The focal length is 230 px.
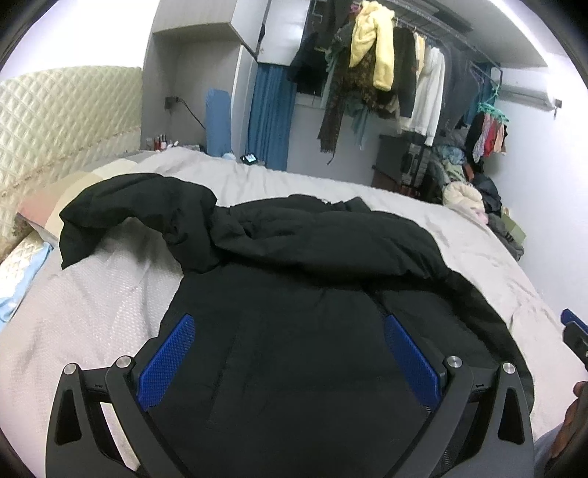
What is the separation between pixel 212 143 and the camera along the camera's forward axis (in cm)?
102.3

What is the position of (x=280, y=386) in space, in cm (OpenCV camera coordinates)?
(-0.9, 13.5, 19.0)

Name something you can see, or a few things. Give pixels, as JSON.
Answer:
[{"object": "pillow", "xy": [44, 205]}]

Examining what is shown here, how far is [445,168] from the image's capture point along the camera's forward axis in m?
1.71

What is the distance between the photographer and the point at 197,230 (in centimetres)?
33.7

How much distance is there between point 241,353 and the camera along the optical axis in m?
0.22

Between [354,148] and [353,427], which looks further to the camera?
[354,148]

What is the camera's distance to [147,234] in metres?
0.40

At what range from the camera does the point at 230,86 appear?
44.90 inches

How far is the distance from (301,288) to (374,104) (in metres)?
1.32

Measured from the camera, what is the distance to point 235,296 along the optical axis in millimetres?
305

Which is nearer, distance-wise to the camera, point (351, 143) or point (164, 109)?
point (164, 109)

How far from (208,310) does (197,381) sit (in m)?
0.11

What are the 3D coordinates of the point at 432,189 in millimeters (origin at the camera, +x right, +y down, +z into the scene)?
(1325, -541, 1761)

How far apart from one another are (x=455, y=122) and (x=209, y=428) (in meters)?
1.98

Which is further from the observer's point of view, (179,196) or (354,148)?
(354,148)

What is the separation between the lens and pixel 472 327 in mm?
295

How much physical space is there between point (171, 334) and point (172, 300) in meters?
0.23
